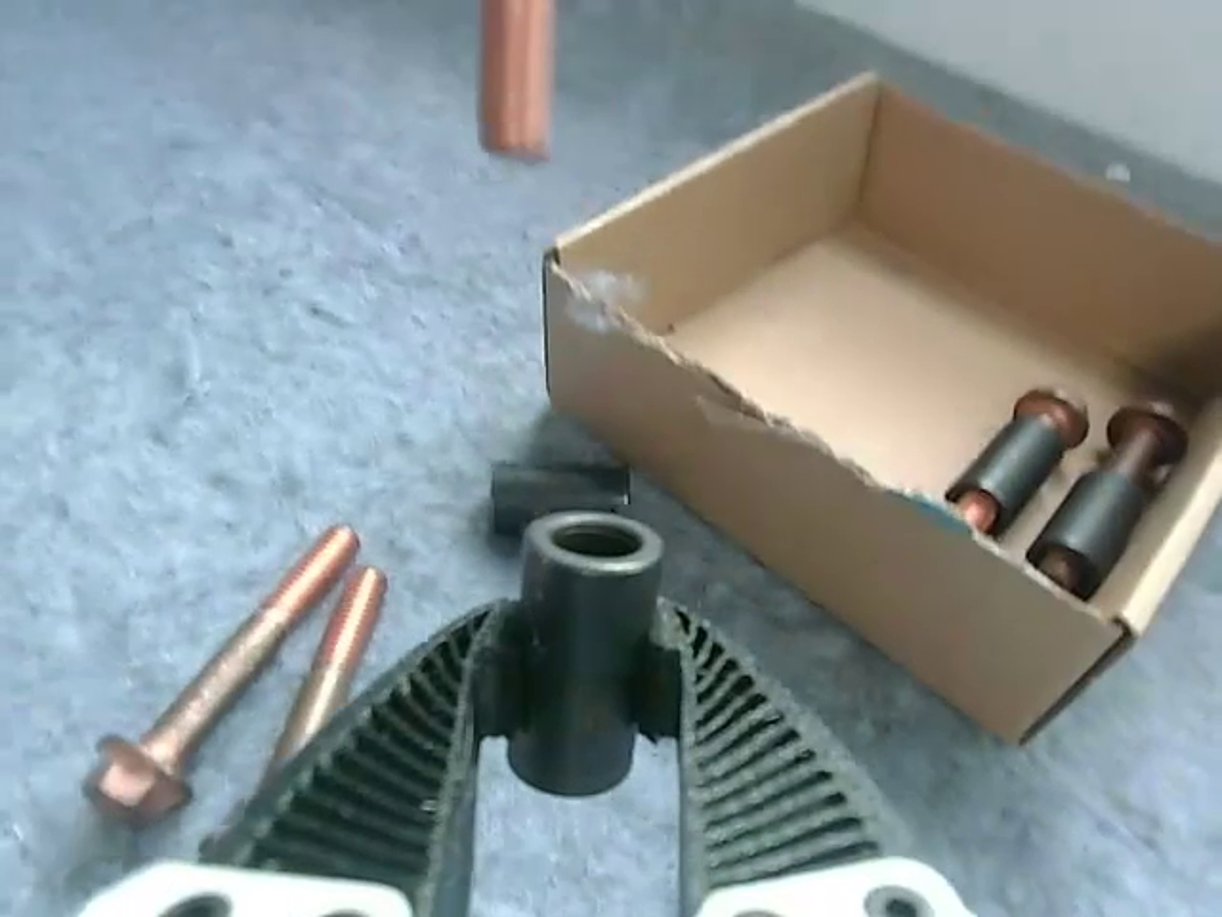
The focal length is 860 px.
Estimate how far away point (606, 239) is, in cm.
22.7
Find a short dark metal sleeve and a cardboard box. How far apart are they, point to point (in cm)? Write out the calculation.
Short dark metal sleeve: at (592, 574), depth ≈ 10.5 cm
Cardboard box: at (804, 325), depth ≈ 28.4 cm
Difference in the image plane ≈ 8.5 cm
Depth difference = 28.4 − 10.5 = 17.9 cm
Total distance = √(difference in the image plane² + depth difference²) = √(8.5² + 17.9²) = 19.8 cm
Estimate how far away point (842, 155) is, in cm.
29.7
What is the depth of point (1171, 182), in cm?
37.0
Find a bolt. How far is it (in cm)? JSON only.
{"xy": [138, 784], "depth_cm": 15.9}
